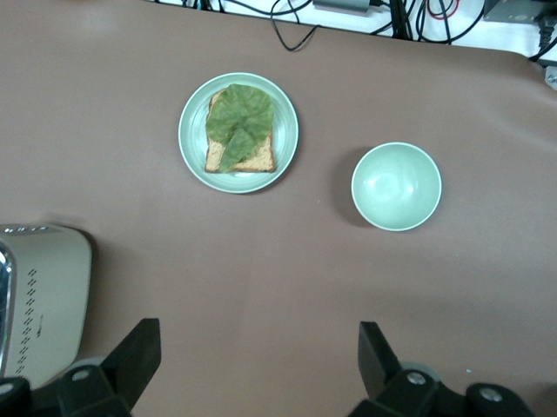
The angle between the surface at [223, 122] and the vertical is 83 deg.
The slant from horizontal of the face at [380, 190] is 4 deg.
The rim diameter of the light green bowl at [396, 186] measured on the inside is 12.5 centimetres.
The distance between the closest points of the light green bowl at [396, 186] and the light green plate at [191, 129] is 9.9 centimetres.
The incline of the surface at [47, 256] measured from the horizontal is 88 deg.
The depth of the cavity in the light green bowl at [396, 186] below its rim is 4.4 centimetres.
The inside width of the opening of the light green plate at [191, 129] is 18.9 centimetres.
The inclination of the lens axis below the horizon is 86 deg.
